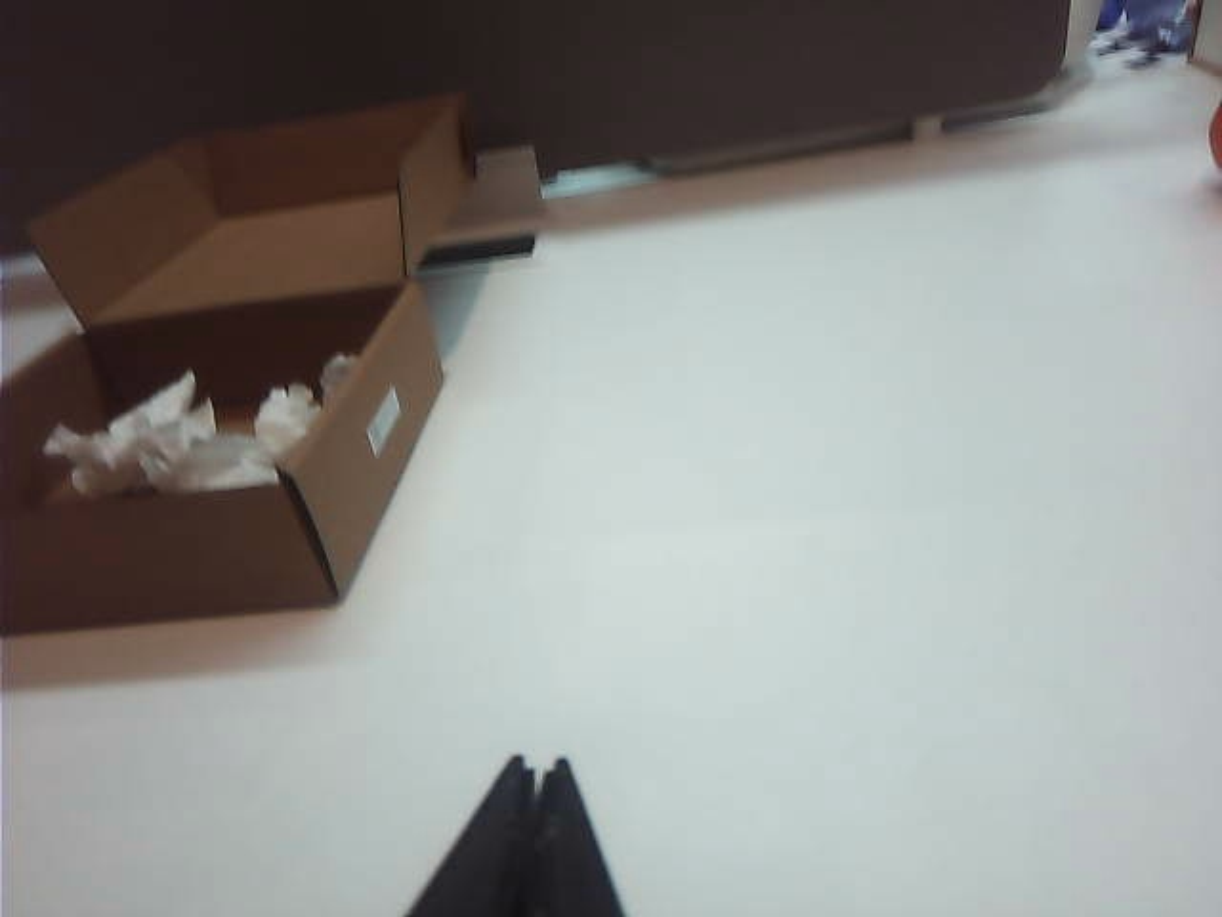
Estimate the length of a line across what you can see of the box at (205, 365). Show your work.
True size ≈ 21.2 cm
Edges: (29, 365), (438, 365)
Apparent size = 438 - 29 = 409 px
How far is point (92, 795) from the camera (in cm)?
28.7
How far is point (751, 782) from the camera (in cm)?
25.3
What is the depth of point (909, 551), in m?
0.323
